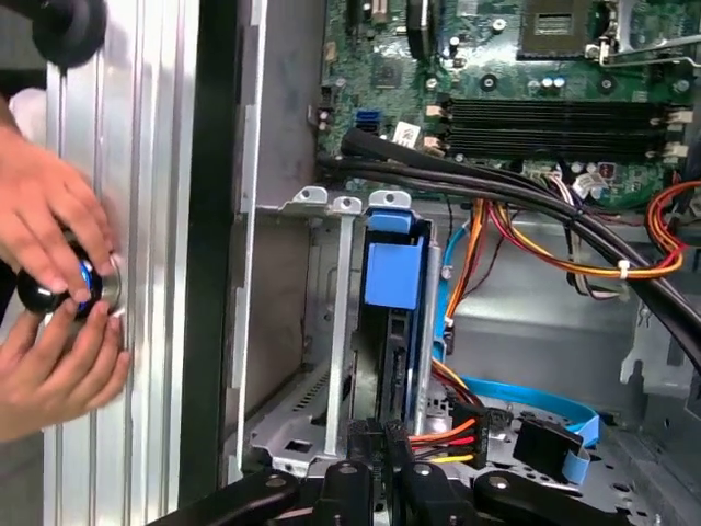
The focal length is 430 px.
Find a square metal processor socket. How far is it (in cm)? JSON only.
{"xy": [553, 24], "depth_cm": 28.5}
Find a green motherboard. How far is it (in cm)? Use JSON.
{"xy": [478, 63], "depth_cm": 29.8}
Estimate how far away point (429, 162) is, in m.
0.242
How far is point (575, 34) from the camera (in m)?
0.283
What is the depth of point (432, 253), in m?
0.187
